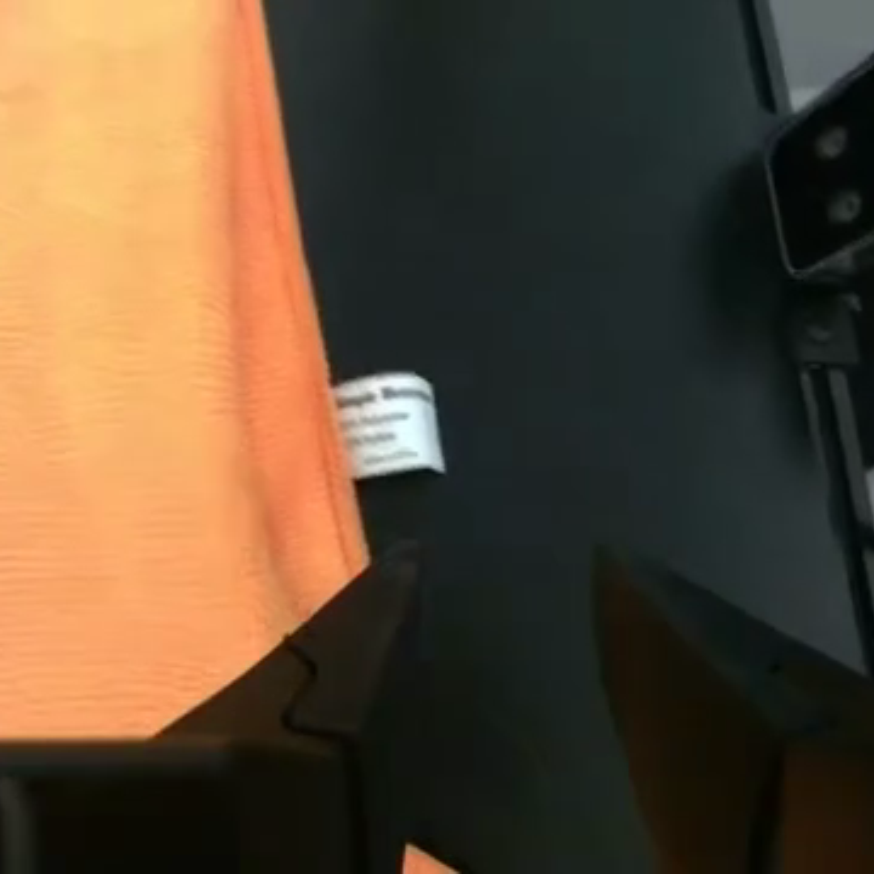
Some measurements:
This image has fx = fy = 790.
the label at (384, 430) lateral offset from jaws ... 0.023 m to the left
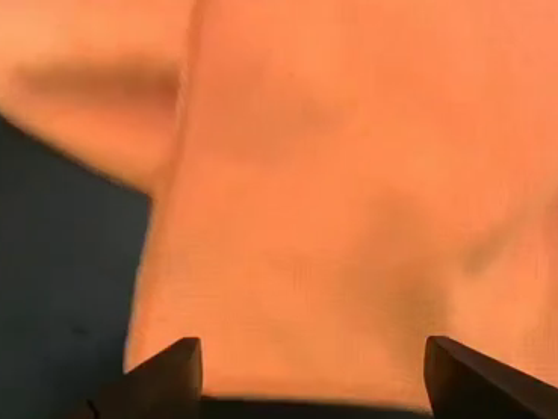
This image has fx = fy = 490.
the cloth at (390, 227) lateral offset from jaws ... 0.029 m to the right
